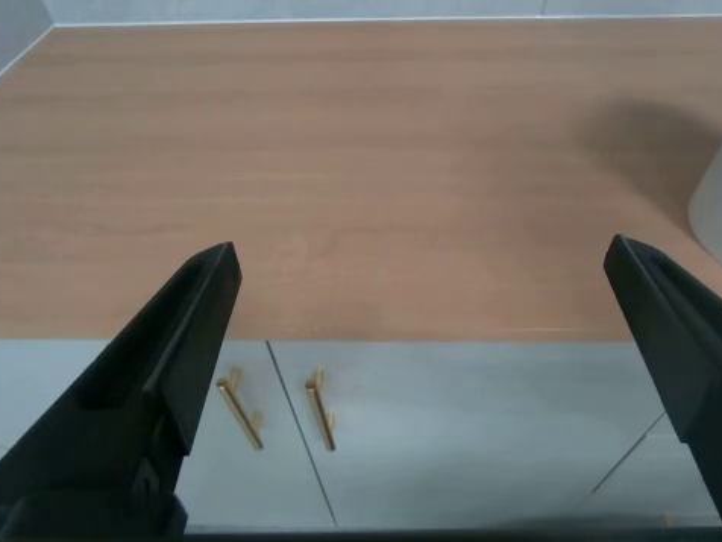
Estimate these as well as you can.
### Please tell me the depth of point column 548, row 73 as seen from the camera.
26.4 inches

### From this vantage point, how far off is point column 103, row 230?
19.1 inches

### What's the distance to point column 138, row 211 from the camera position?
19.7 inches

